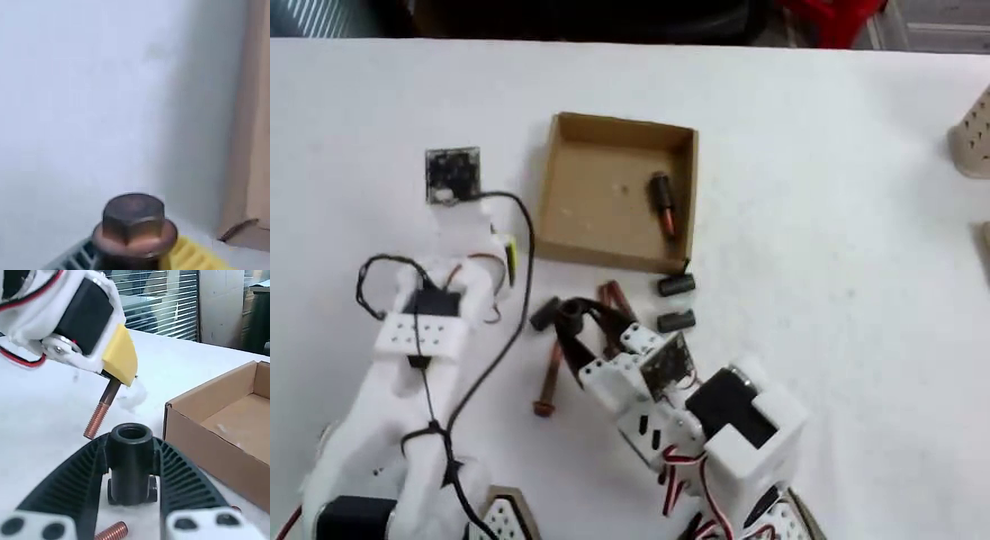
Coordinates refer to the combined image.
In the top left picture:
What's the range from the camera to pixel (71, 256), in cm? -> about 10.7 cm
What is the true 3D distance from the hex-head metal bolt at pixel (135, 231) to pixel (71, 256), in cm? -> about 1.7 cm
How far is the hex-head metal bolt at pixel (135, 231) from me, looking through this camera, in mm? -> about 103 mm
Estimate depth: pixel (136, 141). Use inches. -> about 7.9 in
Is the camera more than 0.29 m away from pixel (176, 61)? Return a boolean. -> false
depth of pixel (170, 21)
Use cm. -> about 22.7 cm
